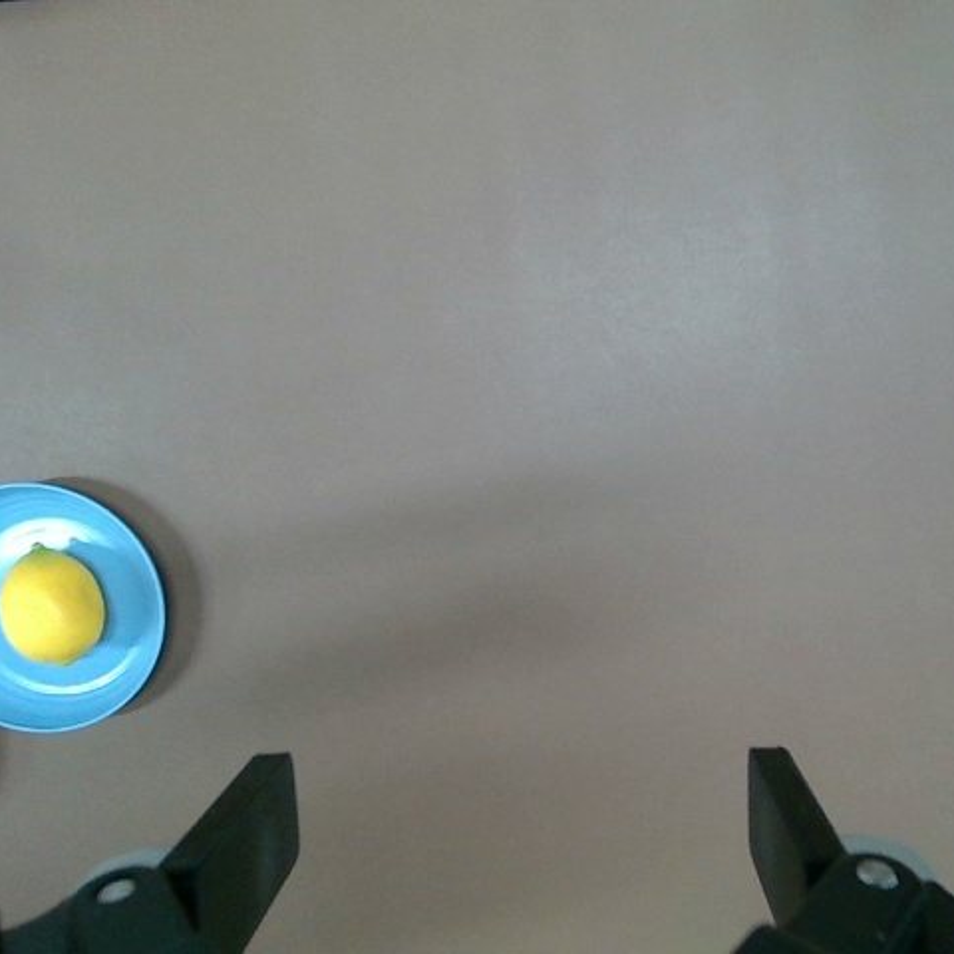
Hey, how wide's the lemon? It measures about 7.9 cm.
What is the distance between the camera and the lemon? 55.4 cm from the camera.
